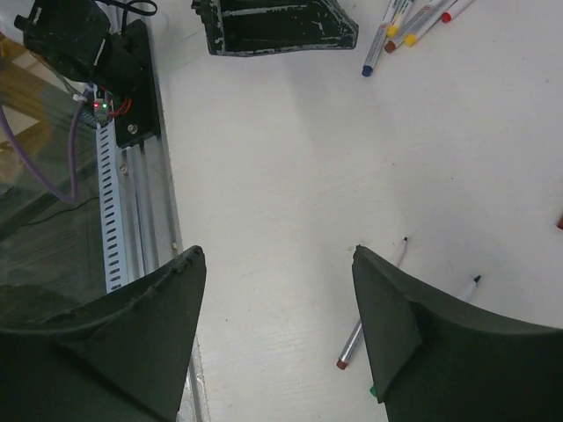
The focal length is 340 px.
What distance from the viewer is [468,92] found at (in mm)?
318

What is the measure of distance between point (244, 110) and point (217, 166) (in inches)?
2.95

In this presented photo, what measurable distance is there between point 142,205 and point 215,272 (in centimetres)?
14.5

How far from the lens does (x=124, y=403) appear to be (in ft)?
0.25

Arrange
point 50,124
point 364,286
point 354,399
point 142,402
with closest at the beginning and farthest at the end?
point 142,402 < point 364,286 < point 354,399 < point 50,124

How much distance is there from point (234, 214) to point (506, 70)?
301 mm

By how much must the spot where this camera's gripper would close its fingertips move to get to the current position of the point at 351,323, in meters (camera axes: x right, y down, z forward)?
(0.065, 0.085, 0.167)

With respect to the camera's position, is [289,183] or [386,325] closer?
[386,325]

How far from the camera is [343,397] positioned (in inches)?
12.07

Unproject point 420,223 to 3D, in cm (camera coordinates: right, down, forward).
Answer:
(12.6, 0.9, 31.1)

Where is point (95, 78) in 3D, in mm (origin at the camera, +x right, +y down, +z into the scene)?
(-240, -172, 434)

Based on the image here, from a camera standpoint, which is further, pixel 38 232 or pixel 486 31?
pixel 38 232

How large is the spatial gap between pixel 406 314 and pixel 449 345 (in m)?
0.02

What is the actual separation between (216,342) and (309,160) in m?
0.22

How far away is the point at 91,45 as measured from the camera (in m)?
0.39

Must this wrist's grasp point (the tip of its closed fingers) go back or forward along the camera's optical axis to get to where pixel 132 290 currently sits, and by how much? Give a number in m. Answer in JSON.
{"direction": "back", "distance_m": 0.056}

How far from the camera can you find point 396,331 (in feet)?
0.30

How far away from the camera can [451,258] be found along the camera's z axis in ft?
0.97

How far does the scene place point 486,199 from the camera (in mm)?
295

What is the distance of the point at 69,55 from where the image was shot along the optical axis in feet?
1.24

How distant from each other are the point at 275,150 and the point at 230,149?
60 mm

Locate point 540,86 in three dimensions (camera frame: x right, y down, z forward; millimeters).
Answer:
(225, -111, 296)

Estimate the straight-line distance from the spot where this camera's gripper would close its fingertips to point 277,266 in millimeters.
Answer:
209

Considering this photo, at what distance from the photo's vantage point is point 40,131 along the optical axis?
60.7cm

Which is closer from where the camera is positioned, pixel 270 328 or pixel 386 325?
pixel 386 325

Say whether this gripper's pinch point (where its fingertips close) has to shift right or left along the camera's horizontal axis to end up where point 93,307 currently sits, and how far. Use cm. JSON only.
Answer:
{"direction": "left", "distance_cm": 4.4}

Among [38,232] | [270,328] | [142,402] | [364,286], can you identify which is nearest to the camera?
[142,402]
